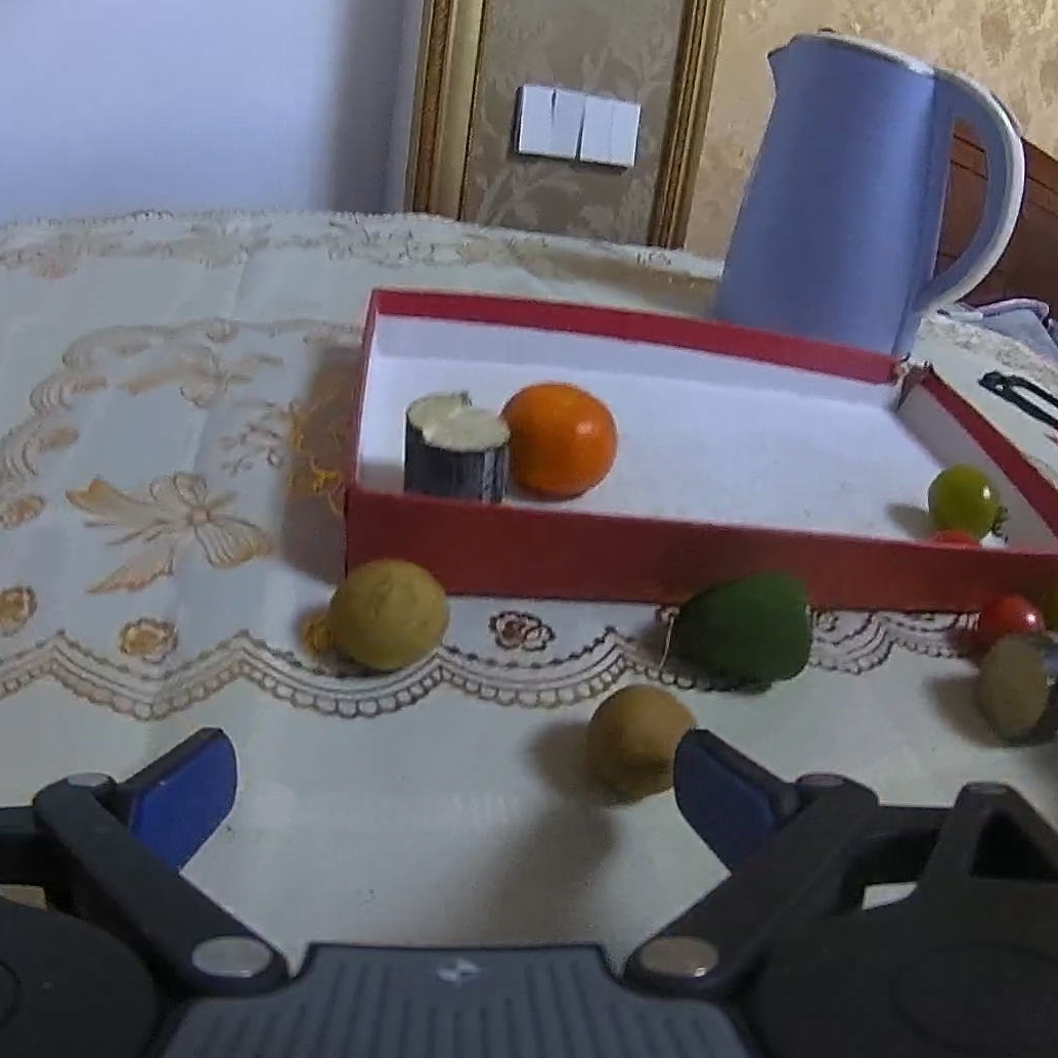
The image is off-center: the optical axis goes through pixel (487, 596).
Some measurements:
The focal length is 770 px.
Assuming the axes x right, y down, z forward, what is the location of the dark-skinned cut chunk in cm relative to the camera?
=> (0.0, -3.3, 23.3)
